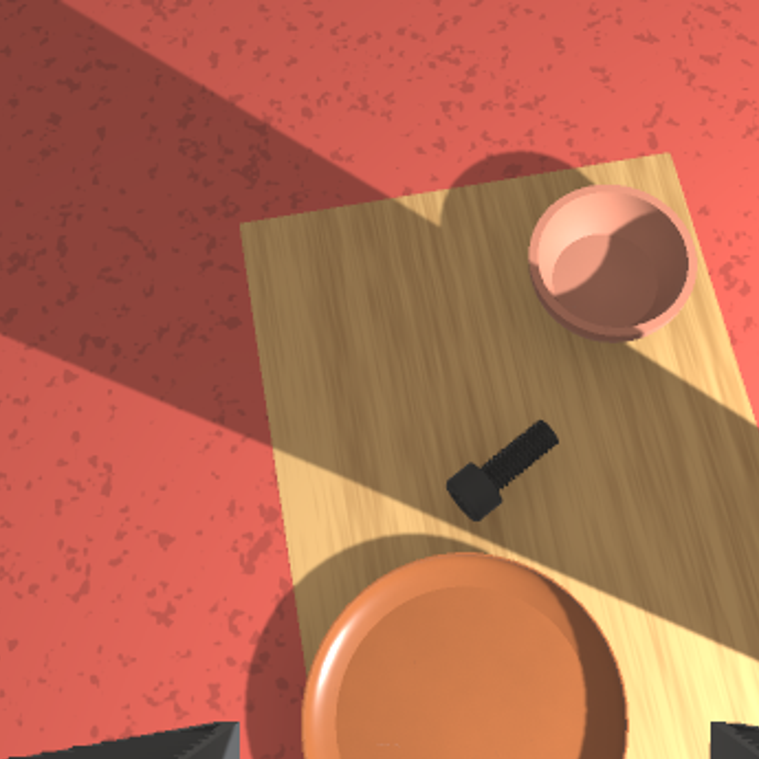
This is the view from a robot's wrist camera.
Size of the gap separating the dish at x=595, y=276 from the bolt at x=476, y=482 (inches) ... 1.9
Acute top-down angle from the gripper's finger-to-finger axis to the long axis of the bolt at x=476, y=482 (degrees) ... 40
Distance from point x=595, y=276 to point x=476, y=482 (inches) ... 5.4
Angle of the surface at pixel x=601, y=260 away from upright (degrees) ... 90
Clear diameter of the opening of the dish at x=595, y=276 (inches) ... 3.0
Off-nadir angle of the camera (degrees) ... 21
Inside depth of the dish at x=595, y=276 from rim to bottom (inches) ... 1.0
